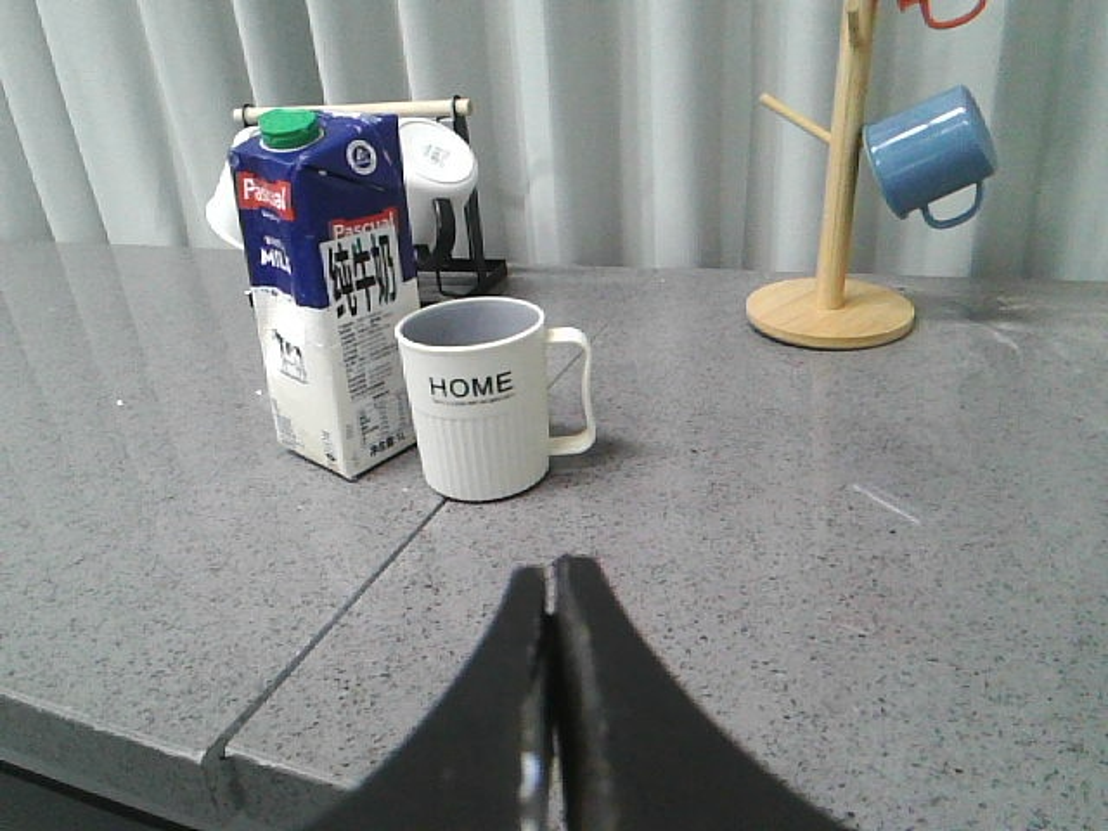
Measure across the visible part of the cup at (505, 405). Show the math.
Real span ~ 11.7 cm
Endpoints: (484, 296), (522, 491)
Apparent span = sqrt((522 - 484)**2 + (491 - 296)**2) = 199 px
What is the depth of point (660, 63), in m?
0.782
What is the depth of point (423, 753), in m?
0.071
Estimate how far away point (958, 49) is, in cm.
70.5
